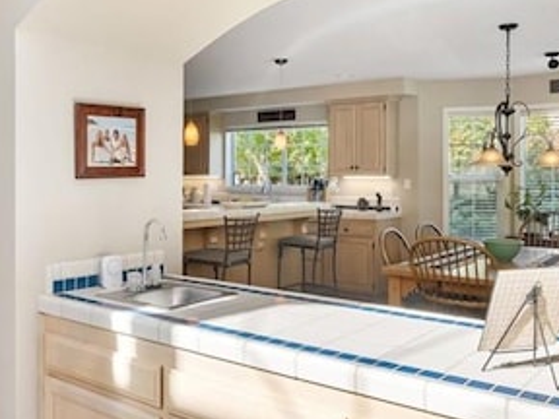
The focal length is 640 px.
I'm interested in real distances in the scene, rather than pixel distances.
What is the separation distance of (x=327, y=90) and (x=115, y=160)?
19.5 ft

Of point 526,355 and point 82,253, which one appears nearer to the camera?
point 526,355

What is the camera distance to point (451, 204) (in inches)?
317

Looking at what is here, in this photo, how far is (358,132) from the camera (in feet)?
26.6

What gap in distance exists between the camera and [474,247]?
14.0 ft

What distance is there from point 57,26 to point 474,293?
2869mm

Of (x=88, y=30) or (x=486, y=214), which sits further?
(x=486, y=214)

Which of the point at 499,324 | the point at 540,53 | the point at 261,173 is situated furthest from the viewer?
the point at 261,173

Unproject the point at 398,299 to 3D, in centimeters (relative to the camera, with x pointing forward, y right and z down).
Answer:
(434, 77, 59)

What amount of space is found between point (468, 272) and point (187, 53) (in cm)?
221

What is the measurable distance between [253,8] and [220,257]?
3.07m

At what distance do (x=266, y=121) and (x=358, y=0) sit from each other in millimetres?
4817

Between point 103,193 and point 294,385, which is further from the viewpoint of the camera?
point 103,193

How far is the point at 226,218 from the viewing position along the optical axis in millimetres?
5587

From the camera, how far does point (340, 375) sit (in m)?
1.60

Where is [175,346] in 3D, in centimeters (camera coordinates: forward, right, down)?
(192, -32, 41)

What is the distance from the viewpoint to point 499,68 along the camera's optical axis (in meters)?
7.21

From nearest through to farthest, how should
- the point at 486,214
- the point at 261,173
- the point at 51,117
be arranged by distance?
1. the point at 51,117
2. the point at 486,214
3. the point at 261,173

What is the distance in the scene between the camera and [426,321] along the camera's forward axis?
205 centimetres

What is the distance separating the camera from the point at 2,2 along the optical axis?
232 centimetres

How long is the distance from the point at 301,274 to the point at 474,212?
2.22m

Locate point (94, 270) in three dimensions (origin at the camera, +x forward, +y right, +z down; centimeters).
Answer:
(257, -76, 25)

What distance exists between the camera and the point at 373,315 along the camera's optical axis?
6.98ft
